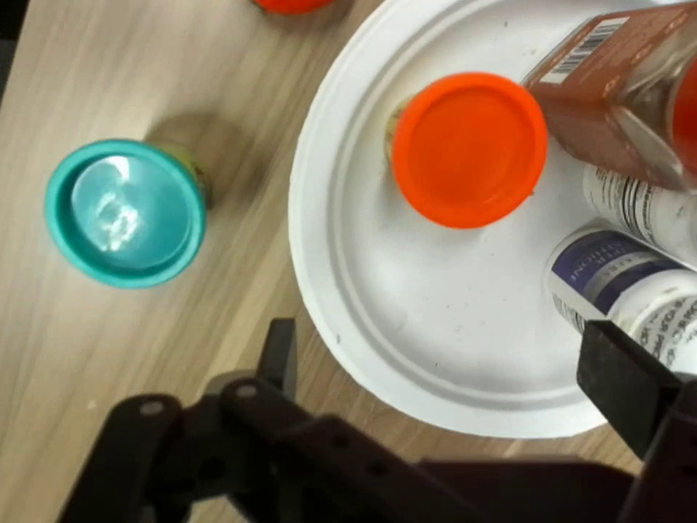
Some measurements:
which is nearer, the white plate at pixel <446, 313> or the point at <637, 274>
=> point at <637, 274>
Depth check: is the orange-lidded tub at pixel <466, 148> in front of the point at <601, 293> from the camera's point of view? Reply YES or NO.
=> YES
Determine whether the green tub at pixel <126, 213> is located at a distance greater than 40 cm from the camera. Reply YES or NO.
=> NO
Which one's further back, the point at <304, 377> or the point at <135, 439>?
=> point at <304, 377>
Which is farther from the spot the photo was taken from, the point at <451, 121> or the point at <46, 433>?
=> point at <46, 433>
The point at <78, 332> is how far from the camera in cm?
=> 24.7
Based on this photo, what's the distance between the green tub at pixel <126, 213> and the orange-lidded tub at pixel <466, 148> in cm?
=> 11.6
